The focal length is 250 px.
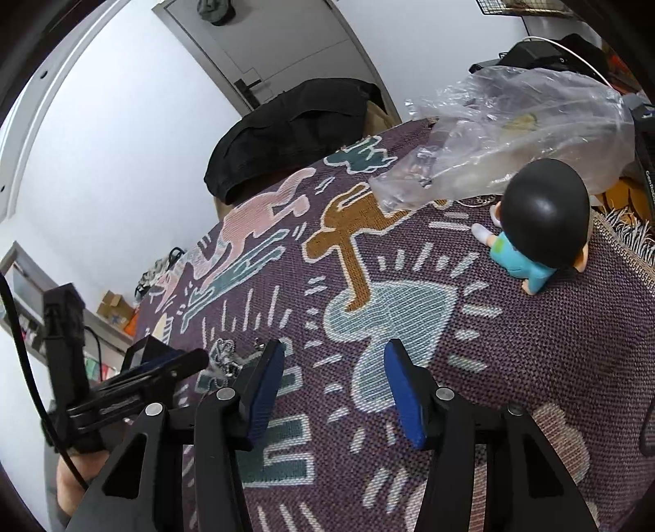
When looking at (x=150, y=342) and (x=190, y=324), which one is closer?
(x=150, y=342)

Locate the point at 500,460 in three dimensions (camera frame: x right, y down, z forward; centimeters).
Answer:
(5.2, 5.5, 4.9)

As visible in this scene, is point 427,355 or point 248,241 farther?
point 248,241

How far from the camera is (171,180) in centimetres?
140.8

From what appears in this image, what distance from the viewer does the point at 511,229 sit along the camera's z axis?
0.12 metres

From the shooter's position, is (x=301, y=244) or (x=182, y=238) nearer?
(x=301, y=244)

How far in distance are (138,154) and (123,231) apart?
681mm

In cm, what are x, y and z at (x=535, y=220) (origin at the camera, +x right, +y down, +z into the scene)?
(10.6, -3.2, 9.6)

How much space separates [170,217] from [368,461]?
6.570ft

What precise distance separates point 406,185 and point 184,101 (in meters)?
1.69

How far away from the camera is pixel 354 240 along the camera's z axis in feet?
0.87

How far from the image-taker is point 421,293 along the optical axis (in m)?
0.19

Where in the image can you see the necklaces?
[225,356]

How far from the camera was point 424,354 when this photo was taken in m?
0.16

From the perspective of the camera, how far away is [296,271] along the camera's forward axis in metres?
0.28

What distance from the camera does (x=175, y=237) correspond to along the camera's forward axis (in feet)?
5.58

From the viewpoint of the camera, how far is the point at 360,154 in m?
0.37

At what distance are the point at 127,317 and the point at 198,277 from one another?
2394 millimetres
